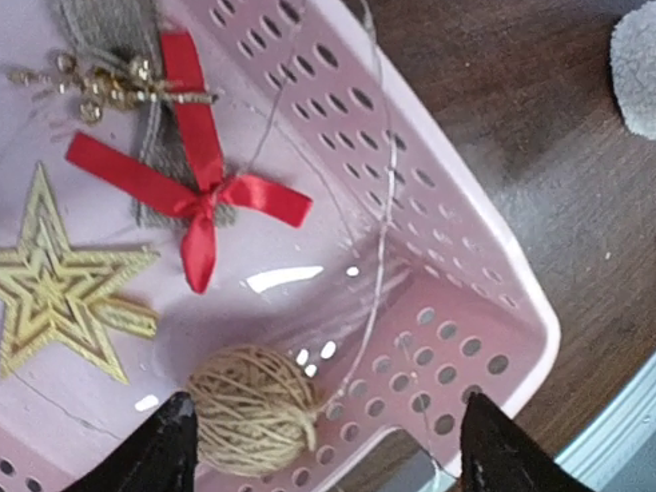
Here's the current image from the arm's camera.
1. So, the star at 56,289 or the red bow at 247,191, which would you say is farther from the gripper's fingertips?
the star
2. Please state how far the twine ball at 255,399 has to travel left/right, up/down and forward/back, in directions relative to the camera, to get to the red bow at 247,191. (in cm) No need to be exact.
left 0 cm; up 7 cm; forward 2 cm
